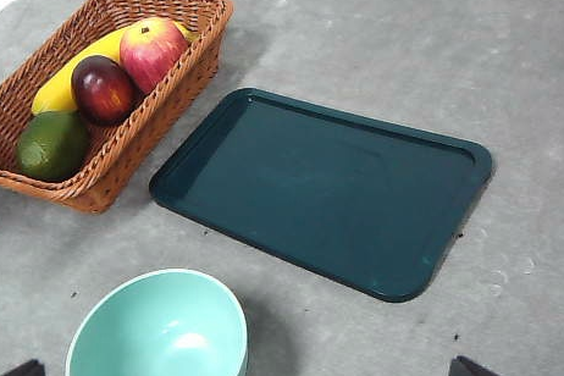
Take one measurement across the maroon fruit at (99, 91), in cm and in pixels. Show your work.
Actual size ~ 5.7 cm
Edge pixels: (79, 106), (126, 74)
Apparent size = sqrt((126 - 79)**2 + (106 - 74)**2) = 57 px
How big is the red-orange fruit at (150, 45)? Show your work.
Actual size ~ 6.7 cm
Edge pixels: (128, 73), (172, 20)
Apparent size = sqrt((172 - 128)**2 + (73 - 20)**2) = 69 px
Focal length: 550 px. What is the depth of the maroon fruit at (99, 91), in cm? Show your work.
Distance from the camera = focal length * actual size / apparent size = 550 * 5.7 / 57 = 55.0 cm
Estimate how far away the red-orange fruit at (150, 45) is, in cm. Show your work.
Distance from the camera = focal length * actual size / apparent size = 550 * 6.7 / 69 = 53.4 cm
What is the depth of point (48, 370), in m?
0.427
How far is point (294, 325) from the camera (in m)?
0.401
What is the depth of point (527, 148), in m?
0.447
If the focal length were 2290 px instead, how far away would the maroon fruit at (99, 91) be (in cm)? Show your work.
Distance from the camera = focal length * actual size / apparent size = 2290 * 5.7 / 57 = 229.0 cm
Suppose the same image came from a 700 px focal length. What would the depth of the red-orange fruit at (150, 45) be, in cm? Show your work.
Distance from the camera = focal length * actual size / apparent size = 700 * 6.7 / 69 = 68.0 cm
